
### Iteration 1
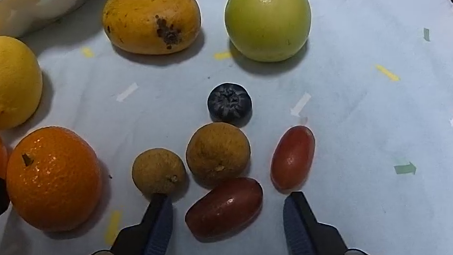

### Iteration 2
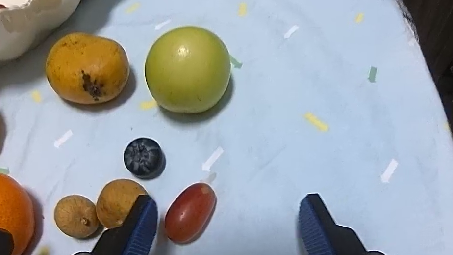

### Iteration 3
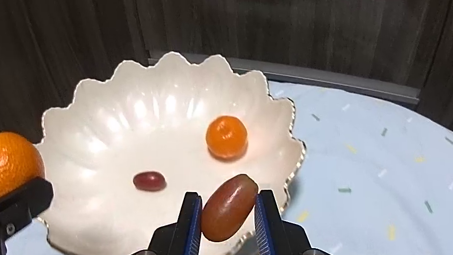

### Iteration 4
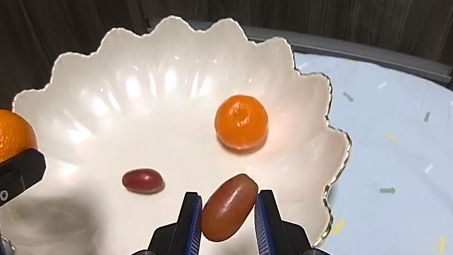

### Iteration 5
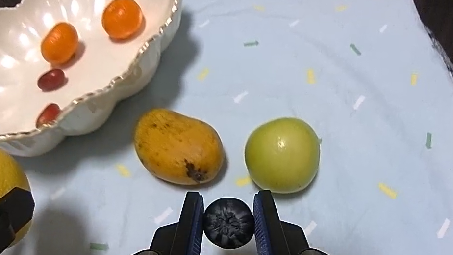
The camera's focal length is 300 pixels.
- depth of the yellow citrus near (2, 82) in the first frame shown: 5.0 inches
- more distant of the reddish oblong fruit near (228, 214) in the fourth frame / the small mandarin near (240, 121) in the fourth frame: The small mandarin
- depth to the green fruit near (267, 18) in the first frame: 5.6 inches
